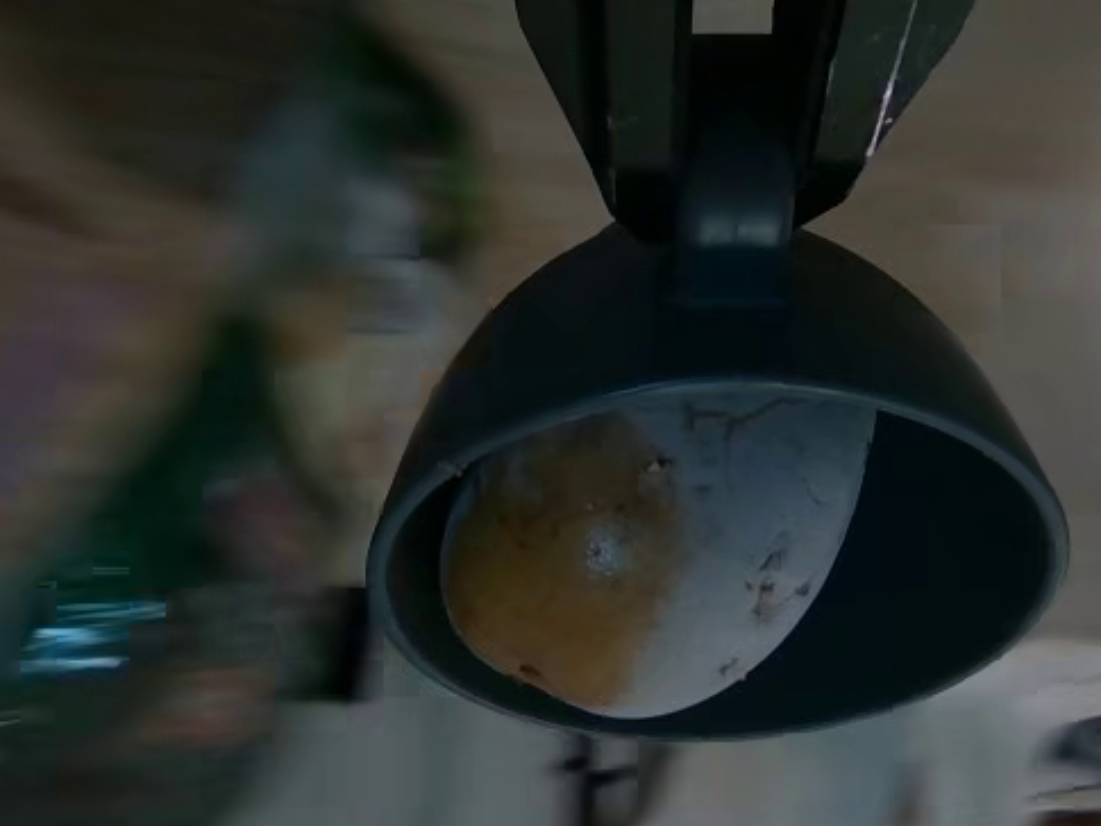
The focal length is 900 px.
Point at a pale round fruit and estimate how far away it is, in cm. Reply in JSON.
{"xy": [641, 548], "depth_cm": 11.3}
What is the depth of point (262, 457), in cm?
16.4
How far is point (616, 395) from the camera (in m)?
0.08
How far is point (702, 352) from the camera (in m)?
0.08
